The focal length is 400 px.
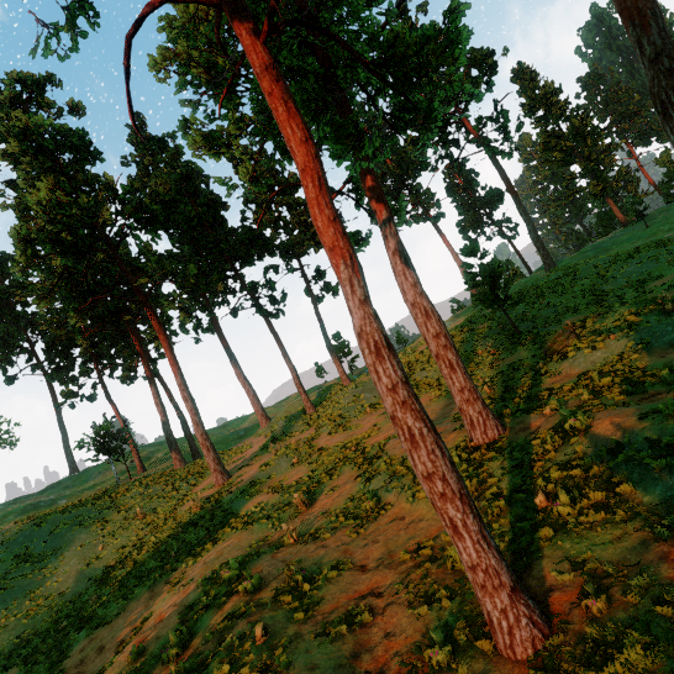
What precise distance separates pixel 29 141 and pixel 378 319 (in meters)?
29.1

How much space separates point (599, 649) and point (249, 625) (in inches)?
273

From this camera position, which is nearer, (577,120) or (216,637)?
(216,637)

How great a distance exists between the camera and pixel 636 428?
301 inches

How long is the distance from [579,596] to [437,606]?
257 cm

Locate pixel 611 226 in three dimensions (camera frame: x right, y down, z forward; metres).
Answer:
(41.10, -16.51, 57.82)

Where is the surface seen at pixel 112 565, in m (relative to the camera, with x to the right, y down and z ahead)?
(-11.92, 12.21, 21.51)

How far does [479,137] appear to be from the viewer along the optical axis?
36.3 meters

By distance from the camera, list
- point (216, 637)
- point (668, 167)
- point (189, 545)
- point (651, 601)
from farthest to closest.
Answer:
1. point (668, 167)
2. point (189, 545)
3. point (216, 637)
4. point (651, 601)

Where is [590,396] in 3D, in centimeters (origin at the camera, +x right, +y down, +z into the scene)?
(755, 178, 1157)

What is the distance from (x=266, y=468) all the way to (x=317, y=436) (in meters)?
4.09

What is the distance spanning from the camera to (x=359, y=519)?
12.7 metres

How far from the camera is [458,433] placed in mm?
13264

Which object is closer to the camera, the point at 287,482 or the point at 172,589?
the point at 172,589

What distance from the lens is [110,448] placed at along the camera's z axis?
32.7m

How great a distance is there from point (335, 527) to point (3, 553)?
83.4 ft

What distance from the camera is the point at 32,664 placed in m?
15.3

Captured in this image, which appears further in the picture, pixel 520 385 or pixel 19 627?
pixel 19 627

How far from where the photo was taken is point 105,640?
13666 mm

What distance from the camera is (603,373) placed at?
13.0m

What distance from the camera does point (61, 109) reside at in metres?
27.2

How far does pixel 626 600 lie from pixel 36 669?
19789 millimetres

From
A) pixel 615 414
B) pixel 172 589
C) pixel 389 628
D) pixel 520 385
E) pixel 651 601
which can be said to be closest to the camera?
pixel 651 601
